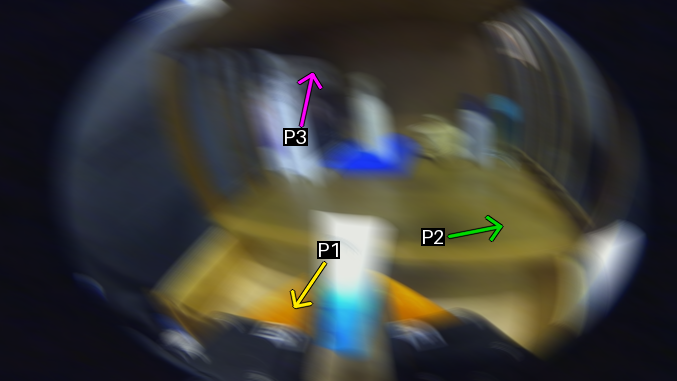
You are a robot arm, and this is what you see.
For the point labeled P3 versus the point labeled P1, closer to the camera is the point labeled P1.
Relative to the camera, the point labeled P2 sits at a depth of 15.8cm.
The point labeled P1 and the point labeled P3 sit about 41.0cm from each other.
